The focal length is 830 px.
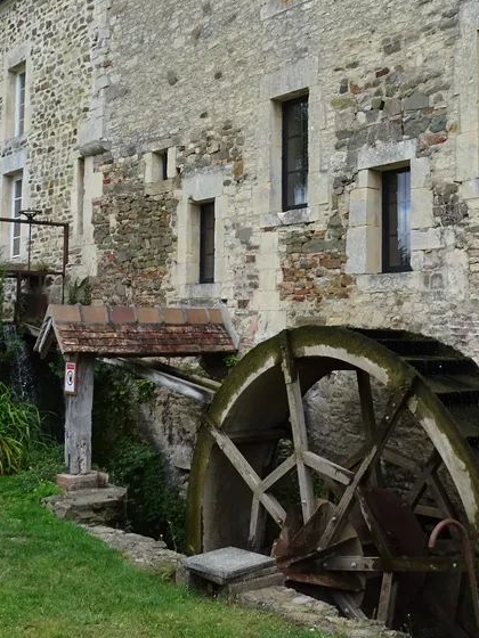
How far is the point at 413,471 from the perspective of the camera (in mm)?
6164

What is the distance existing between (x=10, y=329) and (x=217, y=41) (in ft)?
14.3

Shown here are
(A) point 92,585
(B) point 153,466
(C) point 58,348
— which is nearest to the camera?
(A) point 92,585

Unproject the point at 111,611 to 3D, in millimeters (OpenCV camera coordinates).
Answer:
(-703, 1601, 4745)

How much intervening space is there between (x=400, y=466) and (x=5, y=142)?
8339 millimetres

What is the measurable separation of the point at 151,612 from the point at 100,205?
19.9 ft

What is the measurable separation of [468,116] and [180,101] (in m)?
3.74

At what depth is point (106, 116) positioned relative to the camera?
389 inches

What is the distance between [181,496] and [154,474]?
0.39 meters

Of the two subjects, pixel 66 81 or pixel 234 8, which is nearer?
pixel 234 8

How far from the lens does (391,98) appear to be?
21.2 feet

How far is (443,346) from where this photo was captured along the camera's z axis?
5.84 m

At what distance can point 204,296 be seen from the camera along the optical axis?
829cm

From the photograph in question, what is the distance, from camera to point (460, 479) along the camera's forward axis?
480 centimetres

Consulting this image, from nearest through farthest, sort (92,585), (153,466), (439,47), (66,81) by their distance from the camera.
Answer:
1. (92,585)
2. (439,47)
3. (153,466)
4. (66,81)

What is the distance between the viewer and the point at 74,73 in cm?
1054

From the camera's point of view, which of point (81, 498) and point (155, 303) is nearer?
point (81, 498)

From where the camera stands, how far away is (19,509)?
270 inches

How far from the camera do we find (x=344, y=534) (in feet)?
18.6

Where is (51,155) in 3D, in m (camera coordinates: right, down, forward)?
(-2.49, -2.18, 10.95)

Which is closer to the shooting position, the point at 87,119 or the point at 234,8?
the point at 234,8

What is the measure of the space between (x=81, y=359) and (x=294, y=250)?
208 centimetres

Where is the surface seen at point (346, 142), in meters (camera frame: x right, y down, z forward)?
(0.89, -1.47, 6.80)
